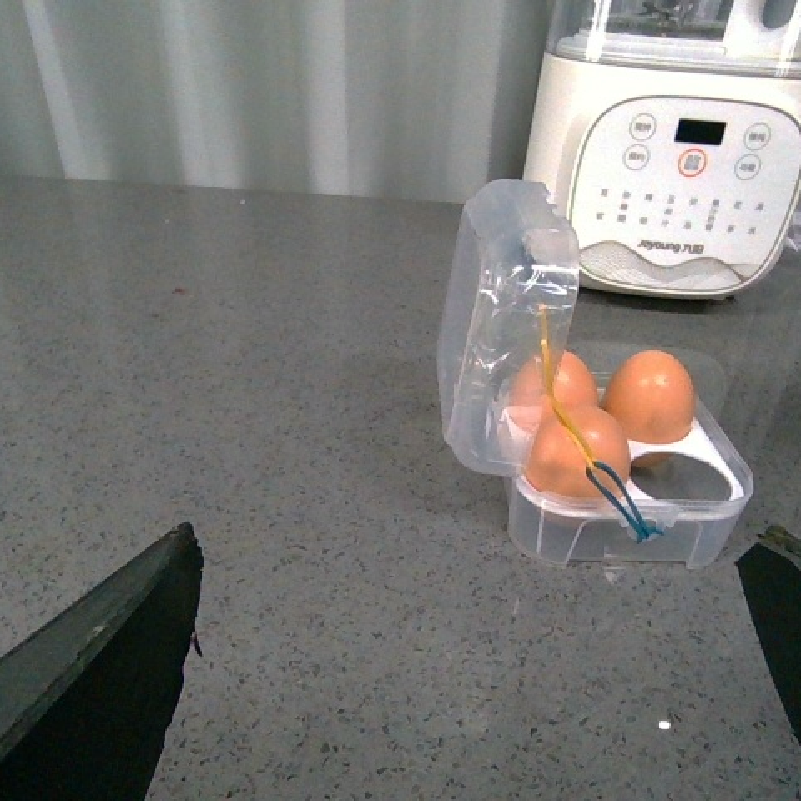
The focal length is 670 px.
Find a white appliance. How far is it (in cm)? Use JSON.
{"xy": [681, 109], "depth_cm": 43.4}
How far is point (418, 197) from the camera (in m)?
0.75
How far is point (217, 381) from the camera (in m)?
0.39
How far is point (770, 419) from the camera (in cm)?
39.5
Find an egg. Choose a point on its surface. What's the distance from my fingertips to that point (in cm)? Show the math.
Where the fingertips would meet: at (469, 551), depth ≈ 10.2 cm
Egg: at (651, 399), depth ≈ 29.6 cm
Forward = object depth - fingertip depth = 29.6 - 10.2 = 19.4 cm
Right of the fingertips ≈ 9.8 cm
Down from the fingertips ≈ -2.6 cm
Total distance = sqrt(forward^2 + right^2 + down^2) = sqrt(19.4^2 + 9.8^2 + (-2.6)^2) = 21.9 cm
